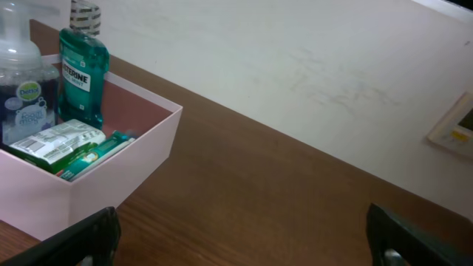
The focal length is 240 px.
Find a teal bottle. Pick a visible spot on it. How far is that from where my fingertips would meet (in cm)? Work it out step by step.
Where the fingertips would meet: pixel (233, 220), depth ≈ 9.5 cm
Teal bottle: pixel (84, 52), depth ≈ 29.6 cm
Forward = object depth − fingertip depth = 29.6 − 9.5 = 20.1 cm
Right of the fingertips ≈ -18.6 cm
Down from the fingertips ≈ -13.4 cm
Total distance = √(forward² + right² + down²) = √(20.1² + (-18.6)² + (-13.4)²) = 30.5 cm
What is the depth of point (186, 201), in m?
0.320
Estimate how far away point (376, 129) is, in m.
0.573
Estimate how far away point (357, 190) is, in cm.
52.2
